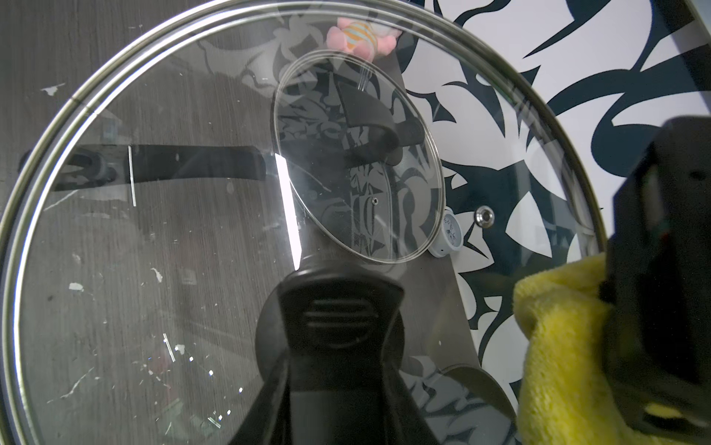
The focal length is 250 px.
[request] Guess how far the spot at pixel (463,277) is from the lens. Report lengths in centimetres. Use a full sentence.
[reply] Seen from the camera, the spot at pixel (463,277) lies at a depth of 56.2 centimeters.
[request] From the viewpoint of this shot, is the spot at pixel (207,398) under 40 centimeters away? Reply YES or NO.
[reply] YES.
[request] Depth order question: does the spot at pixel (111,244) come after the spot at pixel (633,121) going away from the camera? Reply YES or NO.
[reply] NO.
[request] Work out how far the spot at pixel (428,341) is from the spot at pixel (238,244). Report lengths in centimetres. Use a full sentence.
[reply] A straight line from the spot at pixel (428,341) to the spot at pixel (238,244) would be 35.6 centimeters long.
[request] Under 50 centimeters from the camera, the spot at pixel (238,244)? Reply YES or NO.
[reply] YES.
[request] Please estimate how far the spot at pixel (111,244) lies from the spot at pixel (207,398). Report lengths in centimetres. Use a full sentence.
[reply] A string stretched from the spot at pixel (111,244) to the spot at pixel (207,398) would measure 17.7 centimeters.
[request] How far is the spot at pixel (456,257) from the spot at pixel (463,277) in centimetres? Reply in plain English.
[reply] Straight-line distance, the spot at pixel (456,257) to the spot at pixel (463,277): 4.7 centimeters.
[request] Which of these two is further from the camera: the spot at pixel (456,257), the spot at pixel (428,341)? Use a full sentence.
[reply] Of the spot at pixel (456,257) and the spot at pixel (428,341), the one farther from the camera is the spot at pixel (456,257).
